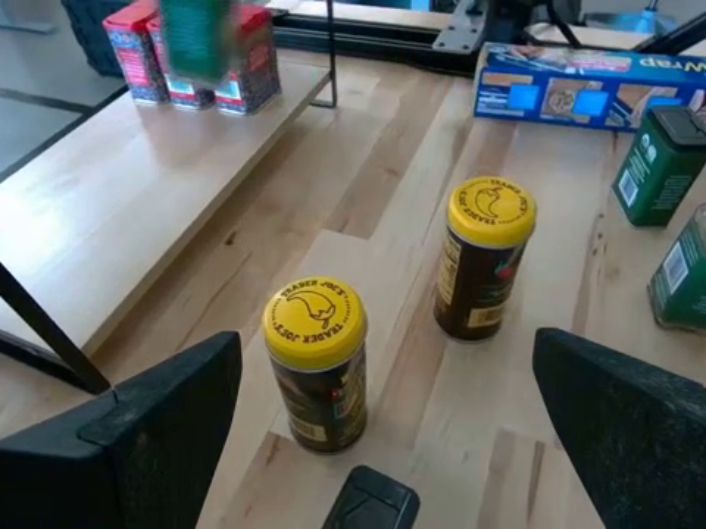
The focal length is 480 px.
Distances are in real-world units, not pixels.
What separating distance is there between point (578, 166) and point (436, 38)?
0.307 metres

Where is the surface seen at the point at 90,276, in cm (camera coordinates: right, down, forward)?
(-18.6, 0.9, 33.1)

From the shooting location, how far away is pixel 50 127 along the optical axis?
2.338m

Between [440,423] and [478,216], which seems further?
[440,423]

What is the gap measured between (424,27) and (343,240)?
435mm

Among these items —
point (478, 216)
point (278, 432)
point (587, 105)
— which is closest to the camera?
point (478, 216)

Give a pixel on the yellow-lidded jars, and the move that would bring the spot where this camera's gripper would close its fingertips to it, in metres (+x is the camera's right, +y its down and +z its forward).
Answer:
(316, 360), offset (-0.023, 0.022, 0.100)

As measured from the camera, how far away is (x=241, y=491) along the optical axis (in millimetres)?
271

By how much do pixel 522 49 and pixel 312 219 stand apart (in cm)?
30.5

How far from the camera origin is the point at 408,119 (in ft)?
1.787

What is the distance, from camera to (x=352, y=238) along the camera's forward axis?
0.412 meters

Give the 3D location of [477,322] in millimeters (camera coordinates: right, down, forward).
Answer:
(82, 39, 320)

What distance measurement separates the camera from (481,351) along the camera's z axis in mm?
331

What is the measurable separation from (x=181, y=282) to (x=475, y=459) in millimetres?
256

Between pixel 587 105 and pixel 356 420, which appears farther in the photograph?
pixel 587 105

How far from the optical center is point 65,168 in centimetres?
42.1

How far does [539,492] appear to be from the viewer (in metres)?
0.267

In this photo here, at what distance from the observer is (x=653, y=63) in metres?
0.494
